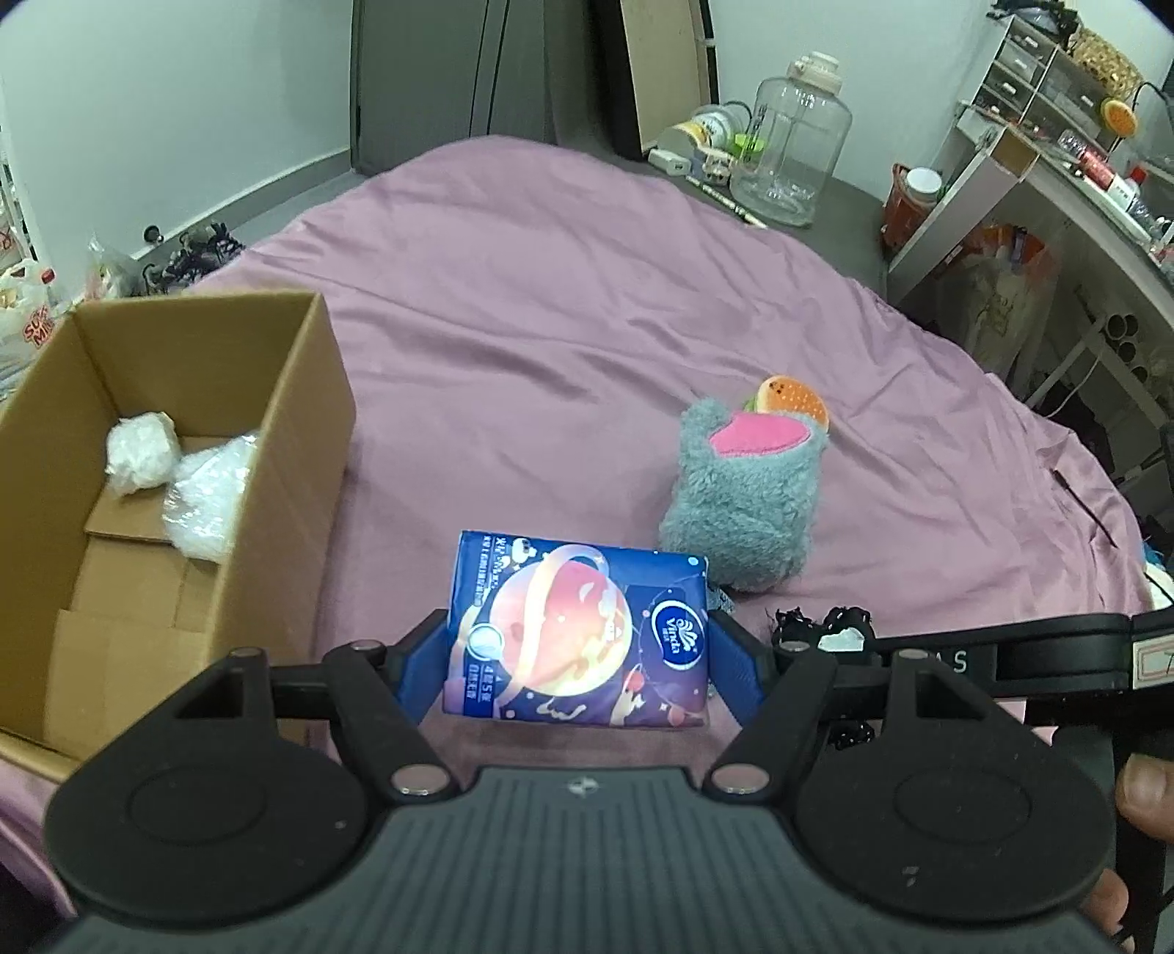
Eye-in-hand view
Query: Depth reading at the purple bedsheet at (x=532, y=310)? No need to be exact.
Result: Roughly 0.35 meters.
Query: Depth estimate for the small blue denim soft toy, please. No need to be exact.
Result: Roughly 0.21 meters.
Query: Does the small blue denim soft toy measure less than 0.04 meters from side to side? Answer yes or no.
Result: No.
